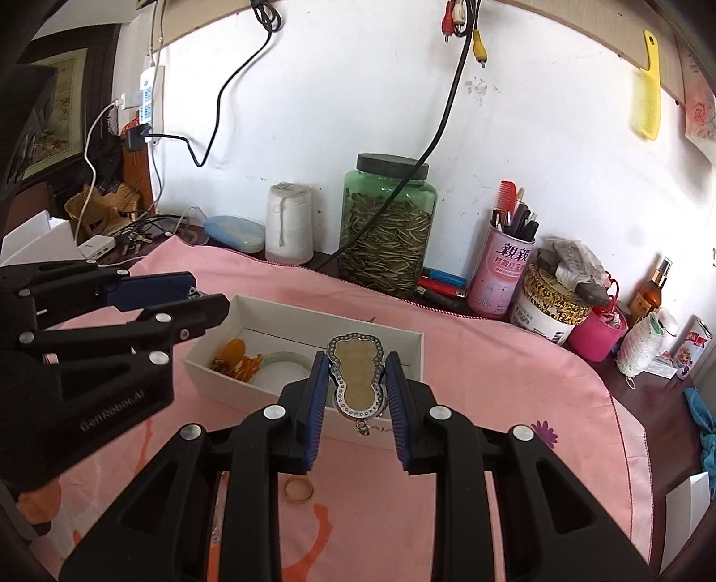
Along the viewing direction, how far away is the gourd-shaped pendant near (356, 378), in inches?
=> 4.8 inches.
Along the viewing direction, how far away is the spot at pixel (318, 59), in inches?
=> 11.0 inches.
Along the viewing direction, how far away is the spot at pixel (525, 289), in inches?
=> 11.7 inches.
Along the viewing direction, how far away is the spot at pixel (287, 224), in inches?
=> 14.3 inches.
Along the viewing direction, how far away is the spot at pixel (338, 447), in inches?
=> 7.4 inches.
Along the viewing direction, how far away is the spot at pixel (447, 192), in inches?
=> 13.2 inches.
